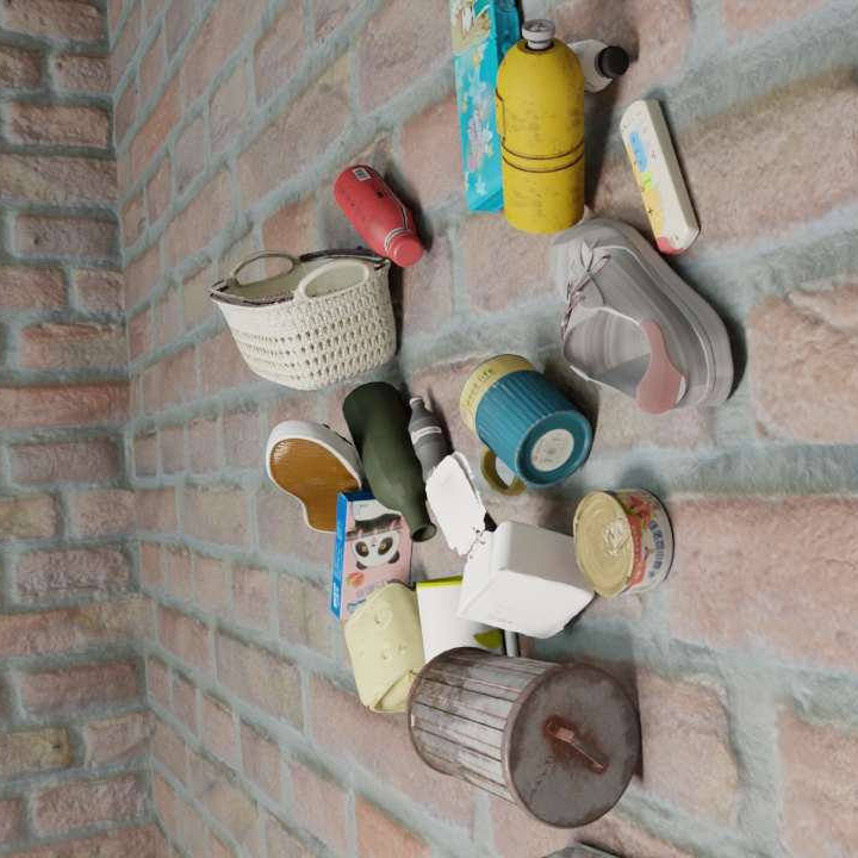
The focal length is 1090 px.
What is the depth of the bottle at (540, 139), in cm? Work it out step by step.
Opposite edges: (540, 18), (540, 234)
Real span ≈ 17.5 cm
Span in the image = 234 - 18 = 216 px
Distance from the camera = focal length × real span / span in the image = 1090 × 17.5 / 216 = 88.3 cm
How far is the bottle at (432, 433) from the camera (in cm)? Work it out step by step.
Opposite edges: (410, 398), (432, 473)
Real span ≈ 8.6 cm
Span in the image = √((432 - 410)² + (473 - 398)²) = 78 px
Distance from the camera = focal length × real span / span in the image = 1090 × 8.6 / 78 = 120.2 cm
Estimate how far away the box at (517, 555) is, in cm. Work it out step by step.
Opposite edges: (426, 479), (589, 604)
Real span ≈ 18.1 cm
Span in the image = √((589 - 426)² + (604 - 479)²) = 205 px
Distance from the camera = focal length × real span / span in the image = 1090 × 18.1 / 205 = 96.2 cm
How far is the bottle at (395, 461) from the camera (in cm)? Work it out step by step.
Opposite edges: (366, 383), (421, 541)
Real span ≈ 19.2 cm
Span in the image = √((421 - 366)² + (541 - 383)²) = 167 px
Distance from the camera = focal length × real span / span in the image = 1090 × 19.2 / 167 = 125.3 cm
